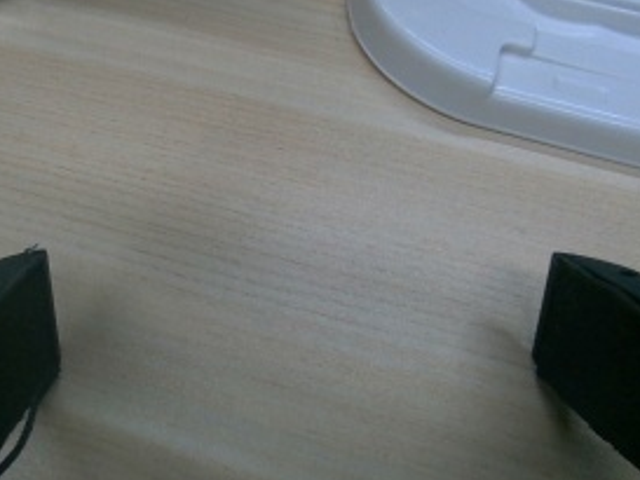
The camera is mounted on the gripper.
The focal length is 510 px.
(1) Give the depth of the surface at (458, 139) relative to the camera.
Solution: 127 millimeters
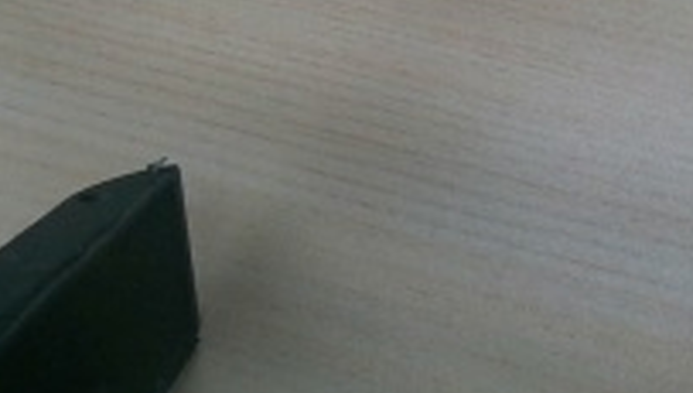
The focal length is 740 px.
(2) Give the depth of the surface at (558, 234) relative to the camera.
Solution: 100 millimeters
